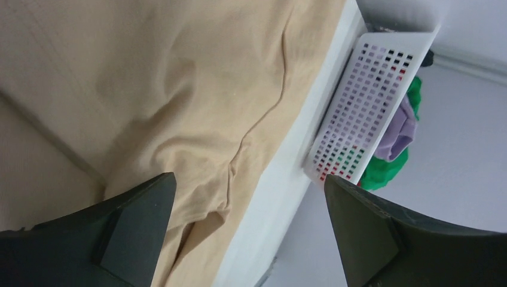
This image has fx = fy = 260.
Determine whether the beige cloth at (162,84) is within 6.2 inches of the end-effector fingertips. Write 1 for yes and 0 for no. 1
